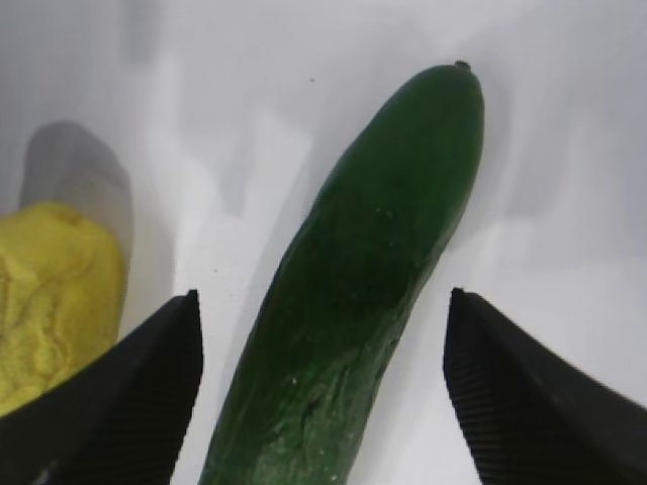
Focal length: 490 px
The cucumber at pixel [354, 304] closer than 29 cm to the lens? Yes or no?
yes
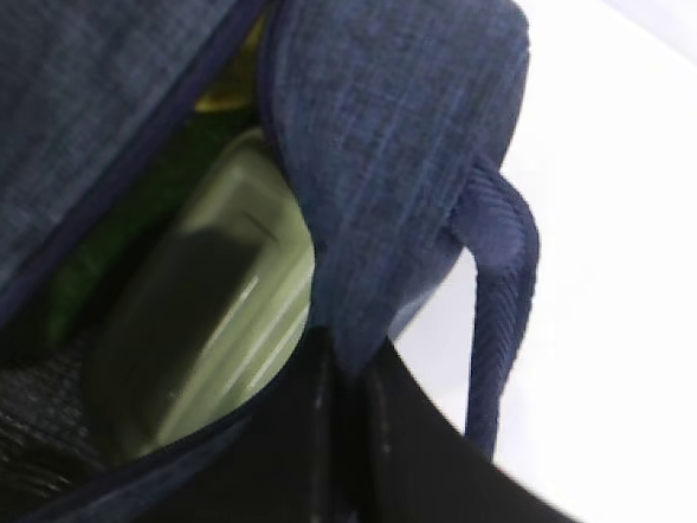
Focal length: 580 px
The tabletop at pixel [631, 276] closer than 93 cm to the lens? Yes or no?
yes
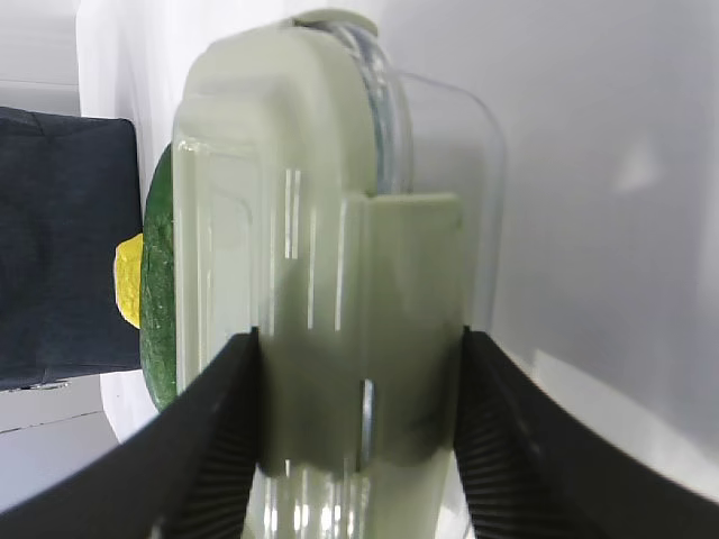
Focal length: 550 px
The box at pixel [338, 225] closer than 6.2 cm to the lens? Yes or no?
no
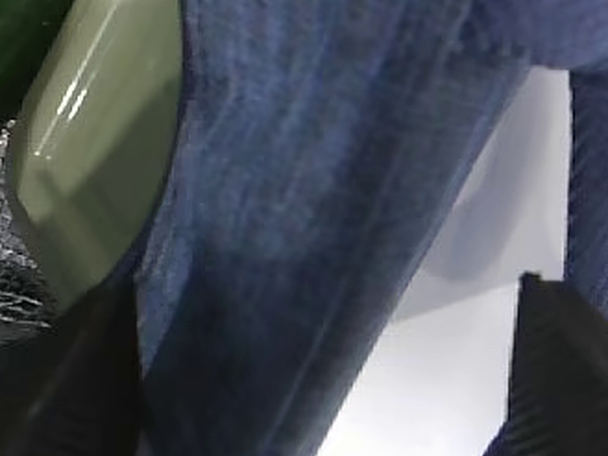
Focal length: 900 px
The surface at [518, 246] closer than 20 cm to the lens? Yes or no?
no
